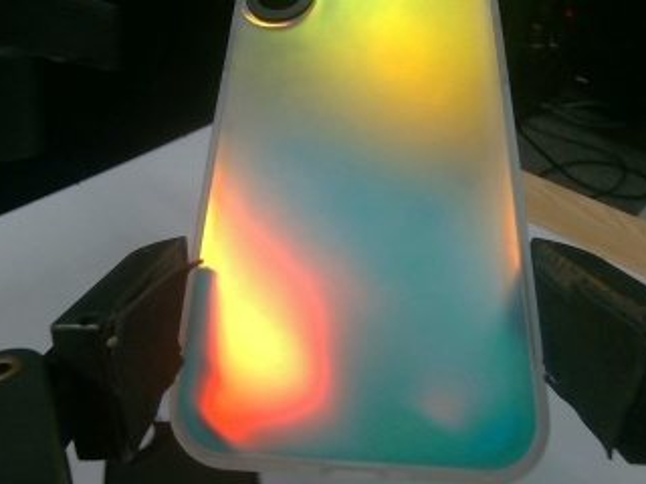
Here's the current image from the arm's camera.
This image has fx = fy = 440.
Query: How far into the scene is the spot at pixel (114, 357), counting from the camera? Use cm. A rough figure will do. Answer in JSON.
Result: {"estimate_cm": 6}
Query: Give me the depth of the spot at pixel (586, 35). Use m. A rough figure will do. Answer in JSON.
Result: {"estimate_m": 1.71}
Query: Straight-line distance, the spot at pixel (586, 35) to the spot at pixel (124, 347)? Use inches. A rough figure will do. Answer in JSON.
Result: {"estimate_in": 83}
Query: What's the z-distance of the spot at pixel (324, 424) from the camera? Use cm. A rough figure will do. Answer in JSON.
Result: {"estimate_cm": 9}
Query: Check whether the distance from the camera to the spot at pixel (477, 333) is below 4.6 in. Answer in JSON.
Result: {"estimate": true}
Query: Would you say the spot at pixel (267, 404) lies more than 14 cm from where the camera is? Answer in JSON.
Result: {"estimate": false}
